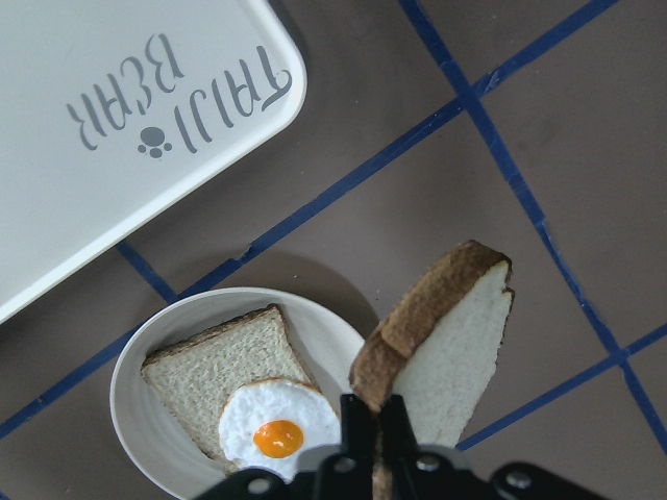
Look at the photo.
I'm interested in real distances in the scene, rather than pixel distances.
The spot at pixel [362, 377] and the spot at pixel [603, 85] are 0.272 metres apart.
The spot at pixel [24, 430] has a depth from the camera of 0.379 metres.
Of the spot at pixel [362, 377] and the spot at pixel [603, 85], the one sitting further away is the spot at pixel [603, 85].
The image puts the spot at pixel [147, 223] at a depth of 0.326 metres.
